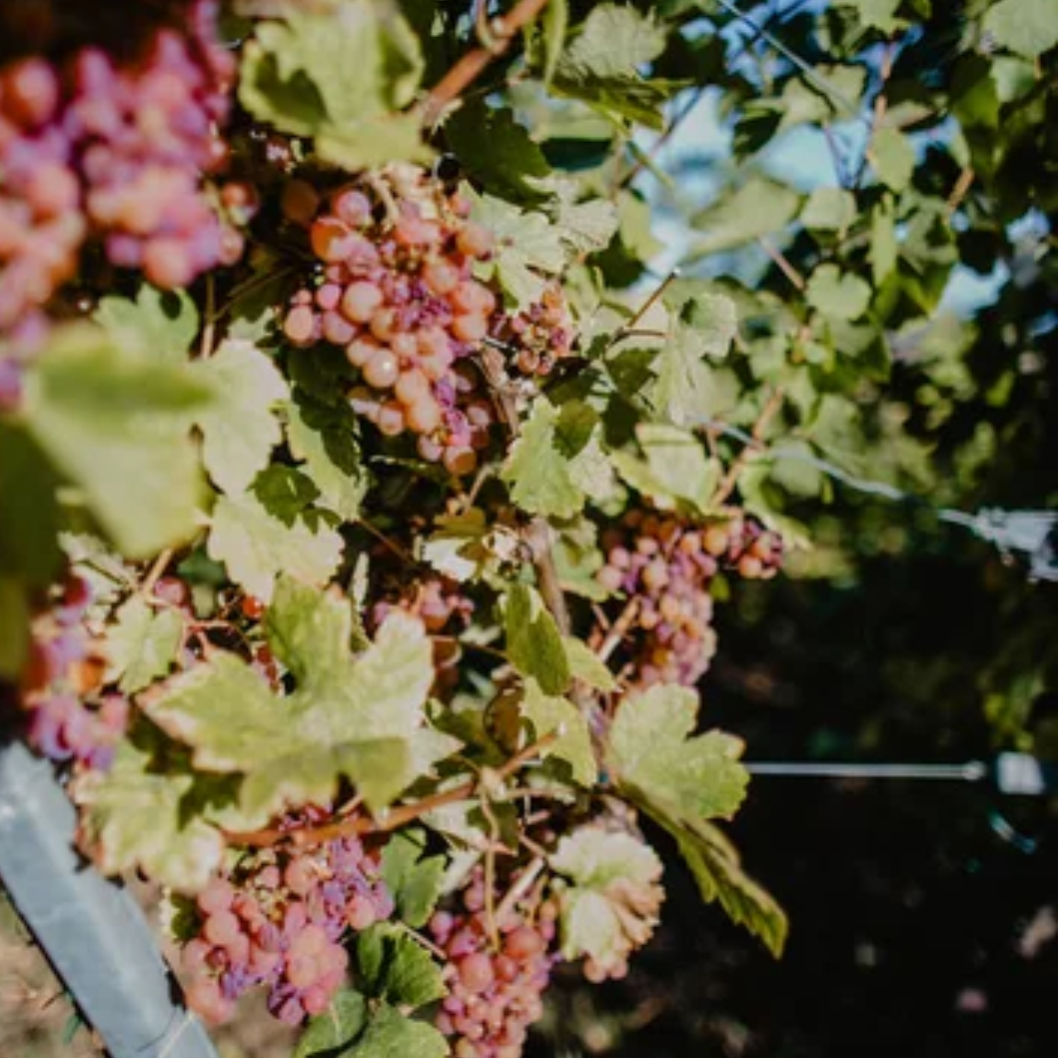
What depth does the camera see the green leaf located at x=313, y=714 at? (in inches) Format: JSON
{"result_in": 18.8}
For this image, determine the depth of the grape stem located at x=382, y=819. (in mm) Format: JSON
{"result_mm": 490}
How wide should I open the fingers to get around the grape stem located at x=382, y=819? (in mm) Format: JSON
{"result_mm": 8}
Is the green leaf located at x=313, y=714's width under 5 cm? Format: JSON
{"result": false}
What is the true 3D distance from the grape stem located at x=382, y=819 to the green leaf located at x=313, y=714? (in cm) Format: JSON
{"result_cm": 5.5}
